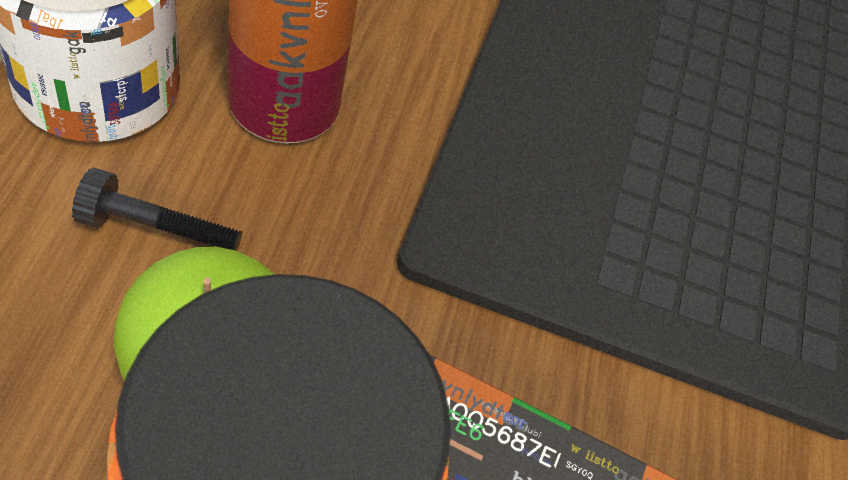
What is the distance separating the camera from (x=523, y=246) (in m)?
0.415

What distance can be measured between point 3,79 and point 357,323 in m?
0.285

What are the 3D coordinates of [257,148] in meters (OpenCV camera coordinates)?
(-0.077, -0.042, 0.433)

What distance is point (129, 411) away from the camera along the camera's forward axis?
0.203 m

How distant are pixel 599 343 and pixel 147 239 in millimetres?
198

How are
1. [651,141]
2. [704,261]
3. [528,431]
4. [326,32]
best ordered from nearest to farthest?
[528,431] < [326,32] < [704,261] < [651,141]

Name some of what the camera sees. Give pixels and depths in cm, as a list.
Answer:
- bolt (107,203): 38.4 cm

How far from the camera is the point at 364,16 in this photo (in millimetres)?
491

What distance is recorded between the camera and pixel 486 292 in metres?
0.399

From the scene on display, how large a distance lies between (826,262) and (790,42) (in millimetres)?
148

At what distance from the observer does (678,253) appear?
16.85 inches

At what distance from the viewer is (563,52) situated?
0.487m

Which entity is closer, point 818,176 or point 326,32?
point 326,32

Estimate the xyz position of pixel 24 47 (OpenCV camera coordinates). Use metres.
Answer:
(-0.157, -0.076, 0.367)

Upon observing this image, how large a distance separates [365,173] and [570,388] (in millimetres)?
136

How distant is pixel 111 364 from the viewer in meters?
0.364

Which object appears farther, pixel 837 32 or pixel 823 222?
pixel 837 32

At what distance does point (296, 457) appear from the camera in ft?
0.670
